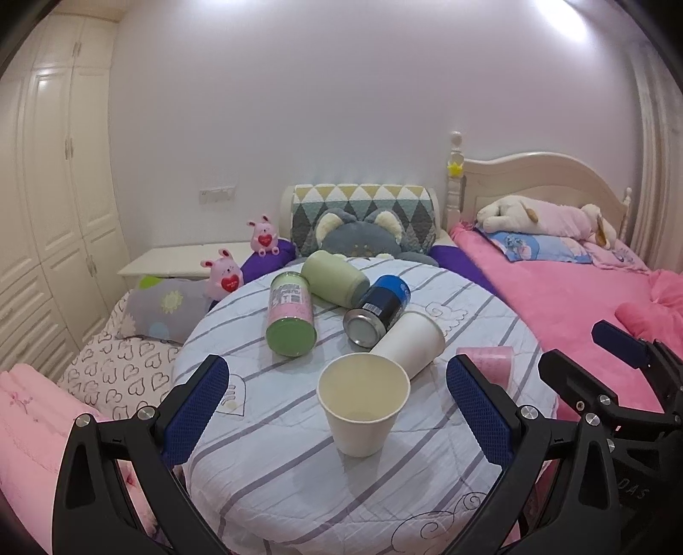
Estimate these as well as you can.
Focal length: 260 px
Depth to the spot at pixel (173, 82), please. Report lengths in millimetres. 989 millimetres
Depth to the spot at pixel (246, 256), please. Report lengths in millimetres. 1286 millimetres
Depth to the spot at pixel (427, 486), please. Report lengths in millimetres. 172 millimetres
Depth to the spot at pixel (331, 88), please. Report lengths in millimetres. 1033 millimetres
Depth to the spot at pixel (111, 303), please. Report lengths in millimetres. 1391 millimetres
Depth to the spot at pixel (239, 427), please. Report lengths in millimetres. 235 millimetres
